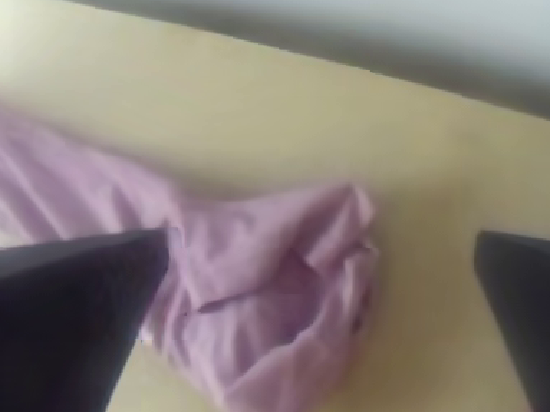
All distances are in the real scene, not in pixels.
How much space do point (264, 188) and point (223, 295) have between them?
0.313 ft

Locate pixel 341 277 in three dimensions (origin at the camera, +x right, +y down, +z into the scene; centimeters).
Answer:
(4.6, 5.2, 34.8)

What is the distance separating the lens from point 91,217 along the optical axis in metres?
0.43

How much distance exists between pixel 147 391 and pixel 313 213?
0.642ft

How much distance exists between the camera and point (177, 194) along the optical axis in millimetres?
420

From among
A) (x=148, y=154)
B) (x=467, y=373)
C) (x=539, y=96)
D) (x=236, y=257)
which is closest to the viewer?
(x=467, y=373)

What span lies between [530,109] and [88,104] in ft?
1.68

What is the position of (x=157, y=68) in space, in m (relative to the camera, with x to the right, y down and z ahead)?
(-0.121, -0.135, 0.474)

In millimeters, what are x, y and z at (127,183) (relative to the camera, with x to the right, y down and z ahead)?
(-134, -18, 434)

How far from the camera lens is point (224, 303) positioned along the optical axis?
374 mm

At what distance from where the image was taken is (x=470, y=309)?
34.6cm

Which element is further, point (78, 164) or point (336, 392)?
point (78, 164)

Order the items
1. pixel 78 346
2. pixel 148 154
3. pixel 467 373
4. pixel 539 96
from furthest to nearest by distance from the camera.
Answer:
pixel 539 96 > pixel 148 154 > pixel 467 373 > pixel 78 346

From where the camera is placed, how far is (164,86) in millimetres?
464

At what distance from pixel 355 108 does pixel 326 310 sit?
0.18m

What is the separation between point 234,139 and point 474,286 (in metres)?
0.23

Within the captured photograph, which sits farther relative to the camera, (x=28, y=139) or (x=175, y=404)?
(x=28, y=139)

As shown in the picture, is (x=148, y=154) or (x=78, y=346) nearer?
(x=78, y=346)

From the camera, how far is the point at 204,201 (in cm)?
41.4

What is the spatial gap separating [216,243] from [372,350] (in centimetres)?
14.8

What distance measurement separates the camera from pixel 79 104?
476 mm

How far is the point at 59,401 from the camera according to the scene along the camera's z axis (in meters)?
0.07

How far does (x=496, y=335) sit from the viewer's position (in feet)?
1.10
